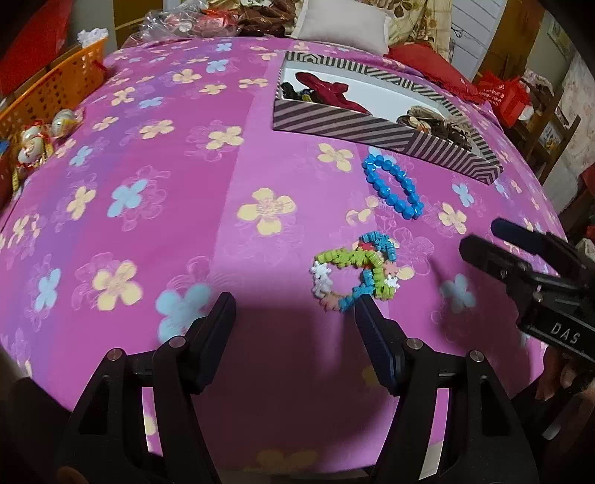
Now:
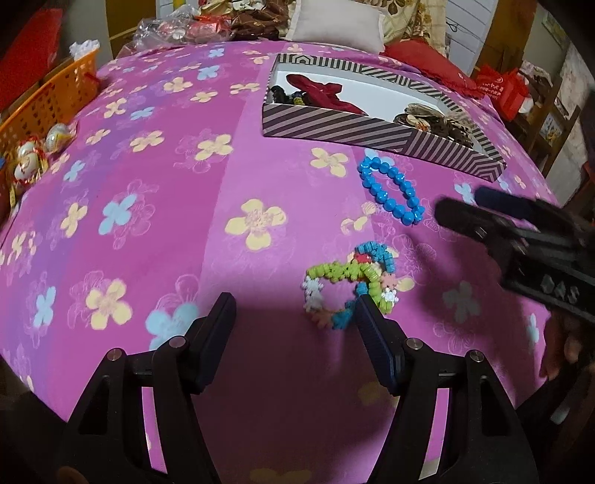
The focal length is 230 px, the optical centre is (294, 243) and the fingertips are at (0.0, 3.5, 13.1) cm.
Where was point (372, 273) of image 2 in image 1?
[376, 259]
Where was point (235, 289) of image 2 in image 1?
[245, 273]
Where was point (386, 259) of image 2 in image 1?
[388, 248]
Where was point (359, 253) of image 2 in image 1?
[364, 242]
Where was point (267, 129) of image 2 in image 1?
[277, 123]
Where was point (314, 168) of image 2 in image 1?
[321, 162]
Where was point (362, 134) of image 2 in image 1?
[367, 132]
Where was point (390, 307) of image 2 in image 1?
[392, 292]
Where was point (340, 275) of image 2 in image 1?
[346, 261]
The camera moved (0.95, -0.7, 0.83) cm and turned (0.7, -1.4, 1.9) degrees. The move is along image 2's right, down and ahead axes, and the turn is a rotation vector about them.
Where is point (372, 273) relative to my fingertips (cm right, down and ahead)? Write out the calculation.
Same point in image 1: (376, 259)
Lens distortion: small
Corrected for the turn = (376, 259) rotated by (-0.7, 1.4, -1.9) degrees = (383, 259)
Parallax in y = 259 - 273 = -14 px
Pixels from centre = 259 - 243 = 16 px
Depth = (focal length * move down - pixels from centre * move ahead) / parallax = (230 * (-0.7) - 16 * 0.83) / (-14) = (-161 - 13.28) / (-14) = -174.28 / (-14) = 12.4 cm
Right of the camera: about 4.4 cm
Down from the camera: about 1.7 cm
Offset = (right, down, depth) - fingertips = (4.4, 1.7, 12.4) - (0.0, 3.5, 13.1) = (4.4, -1.8, -0.7) cm
Would the fingertips close on that exact spot? no
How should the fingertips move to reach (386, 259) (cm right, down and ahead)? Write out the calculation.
Same point in image 1: (388, 248)
Lens distortion: small
Corrected for the turn = (388, 248) rotated by (-0.7, 1.4, -1.9) degrees = (395, 248)
Parallax in y = 248 - 259 = -11 px
Pixels from centre = 248 - 243 = 5 px
Depth = (focal length * move down - pixels from centre * move ahead) / parallax = (230 * (-0.7) - 5 * 0.83) / (-11) = (-161 - 4.15) / (-11) = -165.15 / (-11) = 15.0 cm
Right of the camera: about 6.4 cm
Down from the camera: about 1.1 cm
Offset = (right, down, depth) - fingertips = (6.4, 1.1, 15.0) - (0.0, 3.5, 13.1) = (6.4, -2.4, 1.9) cm
Would the fingertips close on that exact spot? no
